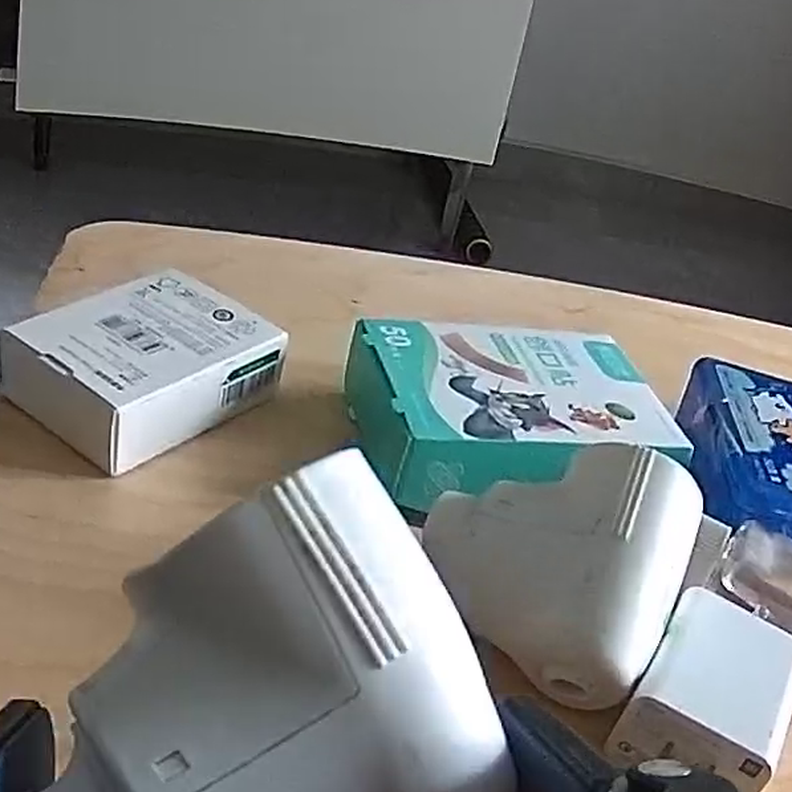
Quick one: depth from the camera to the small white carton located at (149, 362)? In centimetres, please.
29.4 cm

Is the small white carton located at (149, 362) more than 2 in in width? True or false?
True

